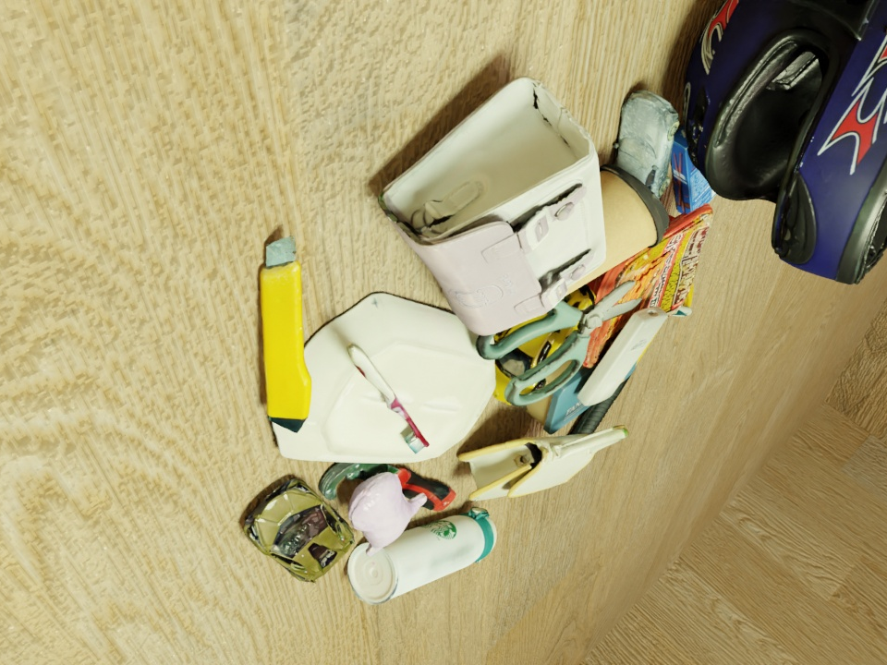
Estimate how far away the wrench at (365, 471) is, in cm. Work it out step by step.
Edges: (320, 480), (456, 493)
Actual span across the line of sight: about 14.4 cm
Apparent span = sqrt((456 - 320)^2 + (493 - 480)^2) = 137 px
Focal length: about 850 px
Distance from the camera = focal length * actual span / apparent span = 850 * 14.4 / 137 = 89.3 cm
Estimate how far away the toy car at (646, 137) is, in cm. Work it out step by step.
Edges: (640, 90), (658, 199)
Actual span across the line of sight: about 10.5 cm
Apparent span = sqrt((658 - 640)^2 + (199 - 90)^2) = 110 px
Distance from the camera = focal length * actual span / apparent span = 850 * 10.5 / 110 = 81.1 cm
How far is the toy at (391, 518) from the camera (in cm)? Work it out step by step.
Edges: (398, 475), (356, 530)
Actual span across the line of sight: about 6.7 cm
Apparent span = sqrt((398 - 356)^2 + (530 - 475)^2) = 69 px
Distance from the camera = focal length * actual span / apparent span = 850 * 6.7 / 69 = 82.5 cm
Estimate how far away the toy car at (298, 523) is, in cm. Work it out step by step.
Edges: (259, 498), (330, 569)
Actual span across the line of sight: about 9.1 cm
Apparent span = sqrt((330 - 259)^2 + (569 - 498)^2) = 100 px
Distance from the camera = focal length * actual span / apparent span = 850 * 9.1 / 100 = 77.3 cm
